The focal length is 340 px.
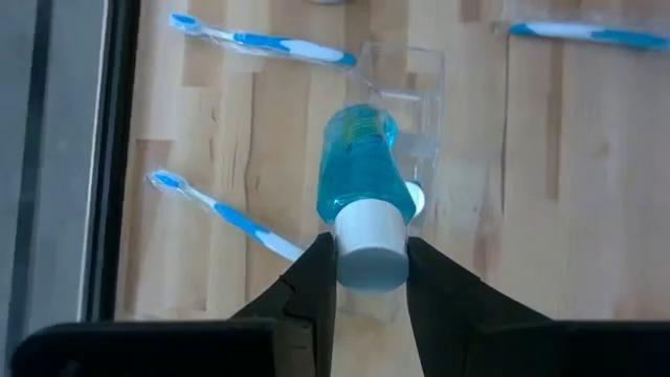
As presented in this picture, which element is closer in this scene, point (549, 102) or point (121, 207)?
point (549, 102)

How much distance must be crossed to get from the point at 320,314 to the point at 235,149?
10.98 inches

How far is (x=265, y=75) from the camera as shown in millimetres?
322

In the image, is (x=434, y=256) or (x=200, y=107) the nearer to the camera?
(x=434, y=256)

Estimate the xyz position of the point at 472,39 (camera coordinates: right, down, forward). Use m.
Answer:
(0.118, -0.134, 0.296)

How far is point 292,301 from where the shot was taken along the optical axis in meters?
0.066

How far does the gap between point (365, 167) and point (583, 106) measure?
256 millimetres

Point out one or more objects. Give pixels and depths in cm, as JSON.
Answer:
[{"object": "holder", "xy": [407, 100], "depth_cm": 30.2}]

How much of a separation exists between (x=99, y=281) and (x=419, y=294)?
349 mm

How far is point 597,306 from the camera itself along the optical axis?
272mm

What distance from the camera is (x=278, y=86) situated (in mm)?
319

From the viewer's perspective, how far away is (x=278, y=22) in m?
0.322

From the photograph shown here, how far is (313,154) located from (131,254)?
8.12 inches

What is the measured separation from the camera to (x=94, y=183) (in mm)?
326

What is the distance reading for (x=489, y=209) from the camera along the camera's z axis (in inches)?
11.33

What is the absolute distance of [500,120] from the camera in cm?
29.0

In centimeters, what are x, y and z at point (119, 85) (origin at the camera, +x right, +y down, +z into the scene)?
(-21.5, -10.5, 33.1)
